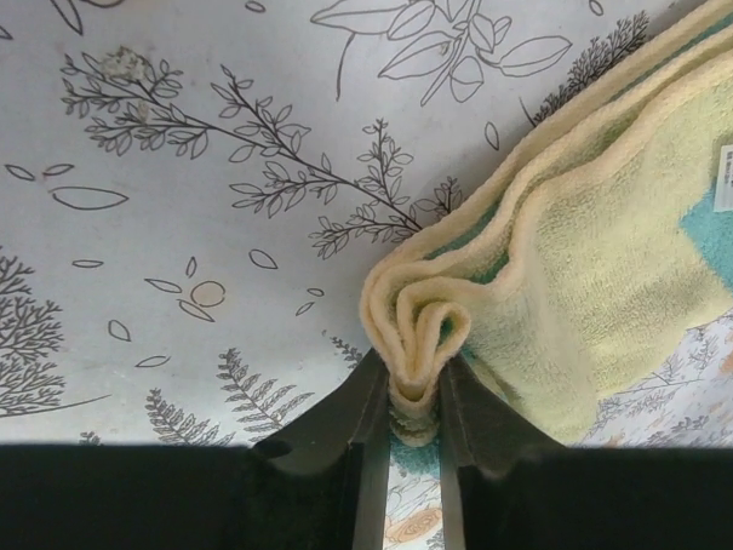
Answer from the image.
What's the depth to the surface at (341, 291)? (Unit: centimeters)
13.7 cm

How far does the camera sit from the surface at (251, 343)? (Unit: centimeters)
13.5 cm

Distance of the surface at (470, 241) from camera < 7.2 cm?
no

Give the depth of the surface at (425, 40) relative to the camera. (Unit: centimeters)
10.5 cm

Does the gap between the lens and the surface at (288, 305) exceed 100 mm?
yes

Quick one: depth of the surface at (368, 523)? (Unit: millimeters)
77 mm

